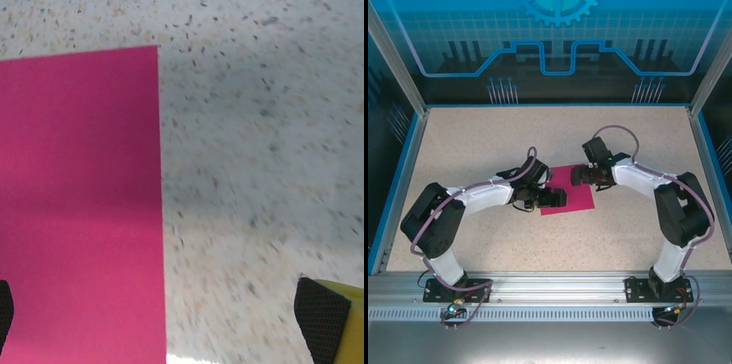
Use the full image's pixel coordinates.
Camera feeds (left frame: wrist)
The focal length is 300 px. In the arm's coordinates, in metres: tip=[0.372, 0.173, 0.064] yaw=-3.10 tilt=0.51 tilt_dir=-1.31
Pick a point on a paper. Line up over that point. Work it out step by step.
Paper: pixel (36, 197)
Going straight down, the gripper lands at: (167, 259)
Error right in the picture ≈ -0.069 m
Error up in the picture ≈ 0.031 m
Picture right, in the arm's axes = (cos(yaw), sin(yaw)) = (cos(-3.10), sin(-3.10)) = (-0.999, -0.042)
Picture up, in the arm's axes = (-sin(yaw), cos(yaw)) = (0.042, -0.999)
Move = error right × picture right + error up × picture up = -0.069 × (-0.999, -0.042) + 0.031 × (0.042, -0.999) = (0.070, -0.028) m
New position = tip + move = (0.372, 0.173) + (0.070, -0.028) = (0.442, 0.145) m
Distance to move = √(0.070² + (-0.028)²) = 0.075 m
Lined up before the move (within 0.02 m)? 0.075 ≥ 0.02, so no
